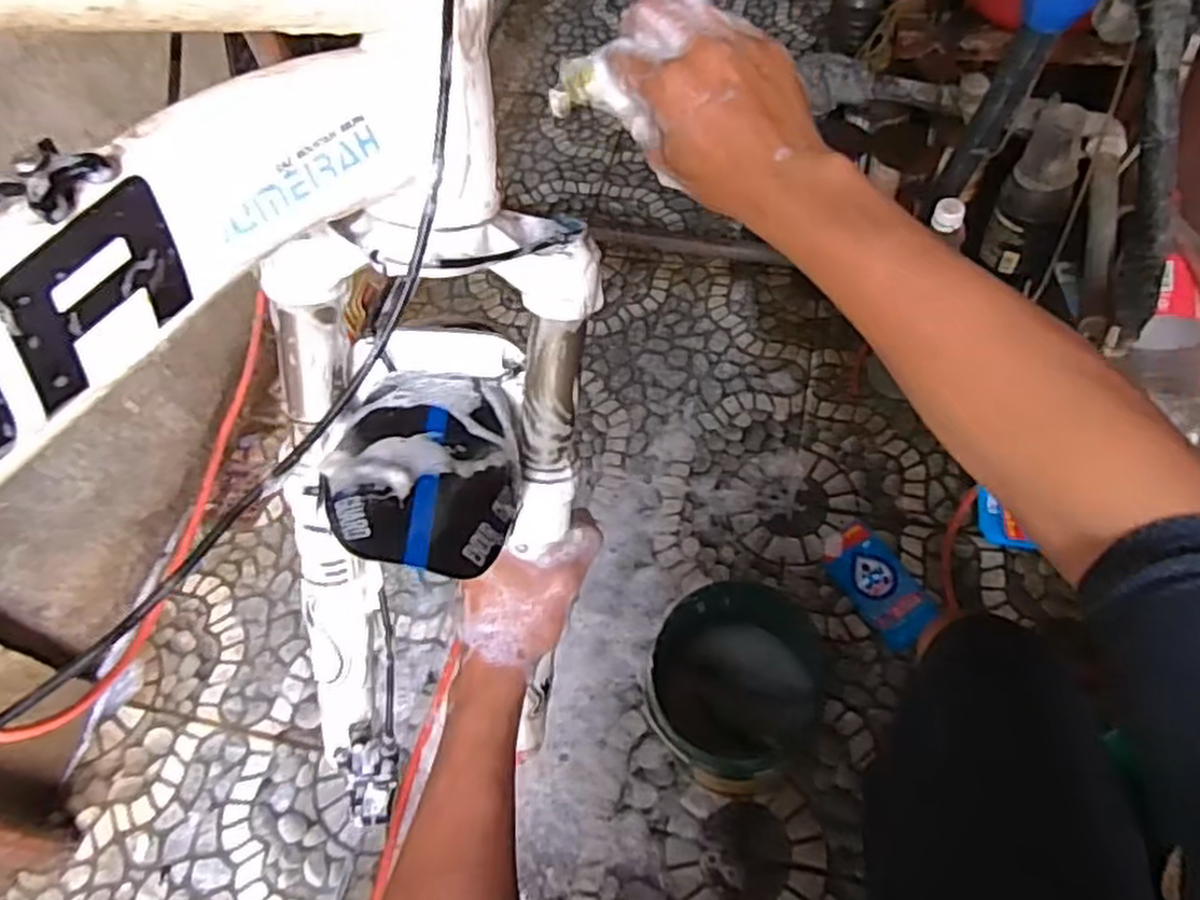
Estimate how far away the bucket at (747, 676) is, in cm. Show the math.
Opposite edges: (735, 581), (735, 796)
True size ≈ 22.6 cm
Size in the image = 796 − 581 = 215 px
Focal length ≈ 790 px
Depth = focal length × true size / size in the image = 790 × 22.6 / 215 = 83.0 cm
